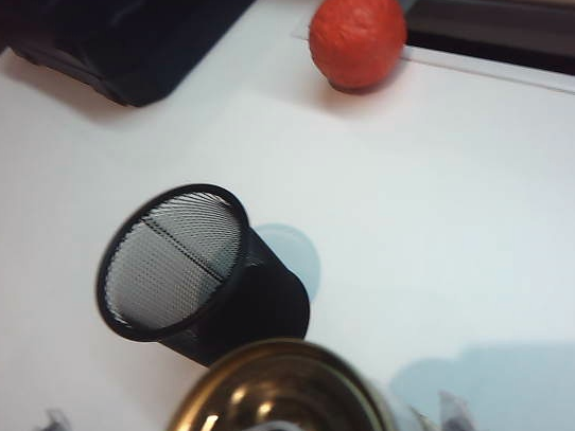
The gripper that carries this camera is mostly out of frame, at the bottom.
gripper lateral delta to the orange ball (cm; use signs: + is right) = 4.4
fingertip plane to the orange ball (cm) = 31.2
